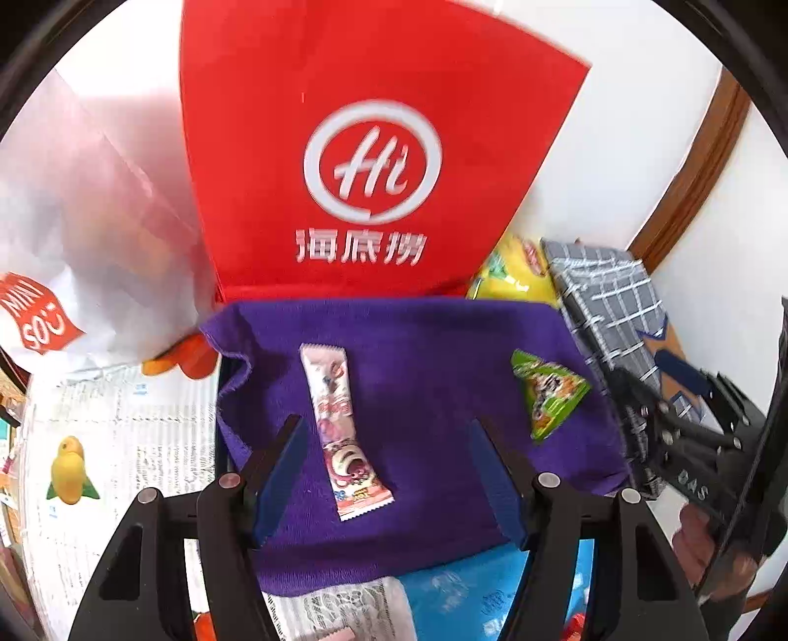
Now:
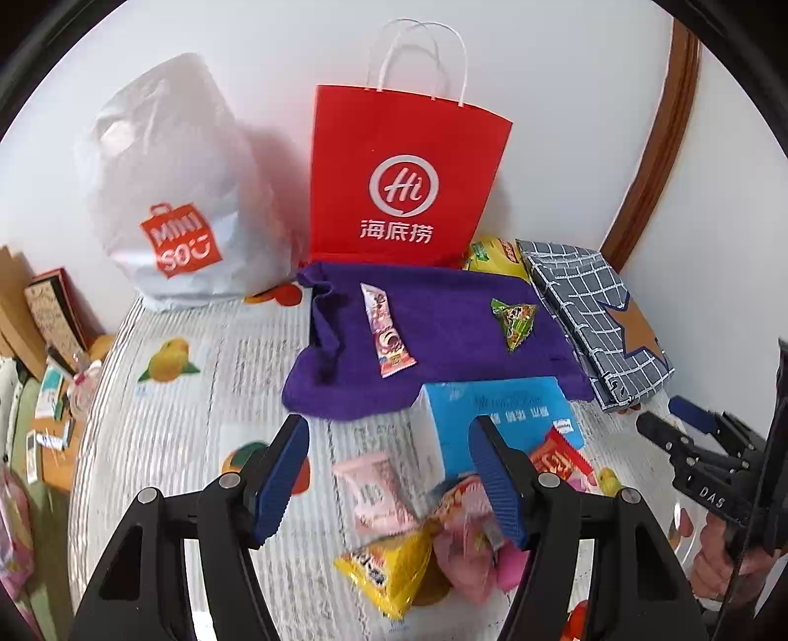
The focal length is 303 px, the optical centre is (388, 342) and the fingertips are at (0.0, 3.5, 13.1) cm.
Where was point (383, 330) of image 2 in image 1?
[339, 445]
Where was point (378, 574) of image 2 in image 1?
out of view
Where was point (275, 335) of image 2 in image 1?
[180, 436]
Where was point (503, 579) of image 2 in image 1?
out of view
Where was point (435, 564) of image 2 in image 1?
out of view
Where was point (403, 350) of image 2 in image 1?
[372, 481]
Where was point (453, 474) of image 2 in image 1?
out of view
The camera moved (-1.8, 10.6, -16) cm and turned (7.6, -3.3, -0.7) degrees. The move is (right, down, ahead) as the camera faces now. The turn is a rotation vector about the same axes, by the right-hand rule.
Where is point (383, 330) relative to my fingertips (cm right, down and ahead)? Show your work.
In image 1: (339, 445)
Lens distortion: small
Corrected for the turn = (339, 445) rotated by (-7.6, 3.3, 0.7) degrees = (353, 491)
Parallax in y = 491 - 330 = 161 px
Pixels from centre = 491 - 342 = 149 px
Depth = (focal length * move down - pixels from centre * move ahead) / parallax = (303 * 10.6 - 149 * (-16)) / 161 = (3211.8 - (-2384)) / 161 = 5595.8 / 161 = 34.8 cm
Right of the camera = (x - centre x) * depth / focal length = (383 - 388) * 34.8 / 303 = -0.6 cm
Down from the camera = (y - centre y) * depth / focal length = (330 - 342) * 34.8 / 303 = -1.4 cm
Offset = (right, down, depth) - fingertips = (-0.6, -1.4, 34.8) - (0.0, 3.5, 13.1) = (-0.6, -4.9, 21.7) cm
If I closed now, would that point be between the fingertips? no
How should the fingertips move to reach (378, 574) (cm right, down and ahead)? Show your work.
In image 1: out of view, so can't triangulate
Depth by eye: about 17.1 cm
Right of the camera: about -0.7 cm
Down from the camera: about 16.6 cm
Offset = (right, down, depth) - fingertips = (-0.7, 16.6, 17.1) - (0.0, 3.5, 13.1) = (-0.7, 13.1, 4.0) cm
If I closed now, would that point be between the fingertips? no
